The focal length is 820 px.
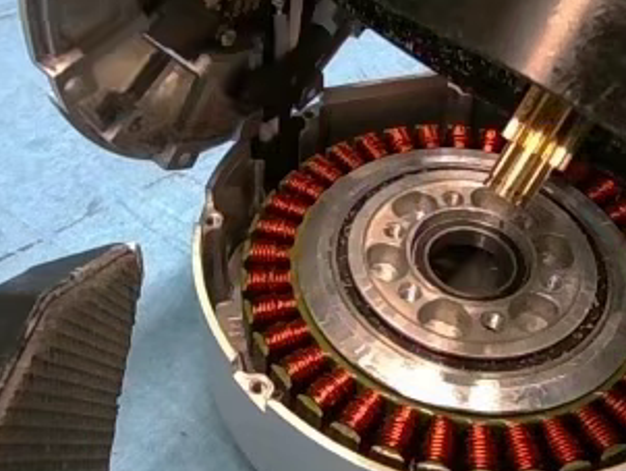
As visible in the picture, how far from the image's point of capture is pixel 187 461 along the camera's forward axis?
13.6 cm

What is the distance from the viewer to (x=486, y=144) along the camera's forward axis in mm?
157

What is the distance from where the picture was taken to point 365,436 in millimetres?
116

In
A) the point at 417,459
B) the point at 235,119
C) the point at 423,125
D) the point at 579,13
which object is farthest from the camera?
the point at 423,125

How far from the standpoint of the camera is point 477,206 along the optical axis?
145mm

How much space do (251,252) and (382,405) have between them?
3.4cm

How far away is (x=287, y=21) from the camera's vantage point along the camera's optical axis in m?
0.133

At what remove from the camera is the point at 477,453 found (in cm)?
11.2

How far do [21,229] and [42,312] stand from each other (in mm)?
99

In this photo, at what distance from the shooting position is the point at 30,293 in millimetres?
79

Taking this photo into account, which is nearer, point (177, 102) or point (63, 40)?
point (63, 40)

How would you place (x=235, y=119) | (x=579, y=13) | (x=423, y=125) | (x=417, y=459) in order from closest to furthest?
1. (x=579, y=13)
2. (x=417, y=459)
3. (x=235, y=119)
4. (x=423, y=125)

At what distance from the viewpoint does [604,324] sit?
12.7 centimetres

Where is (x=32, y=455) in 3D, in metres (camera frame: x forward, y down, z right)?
(0.074, 0.019, -0.024)

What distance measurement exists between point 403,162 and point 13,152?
0.091 m

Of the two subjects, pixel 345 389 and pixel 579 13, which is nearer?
pixel 579 13

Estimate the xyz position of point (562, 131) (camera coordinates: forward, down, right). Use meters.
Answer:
(0.119, -0.015, 0.037)

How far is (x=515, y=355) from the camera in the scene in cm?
12.2

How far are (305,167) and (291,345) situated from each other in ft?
0.127

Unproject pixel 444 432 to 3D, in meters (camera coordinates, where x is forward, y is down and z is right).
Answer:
(0.115, 0.027, 0.018)

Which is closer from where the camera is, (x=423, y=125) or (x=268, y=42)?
(x=268, y=42)

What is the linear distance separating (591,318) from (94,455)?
0.077 meters
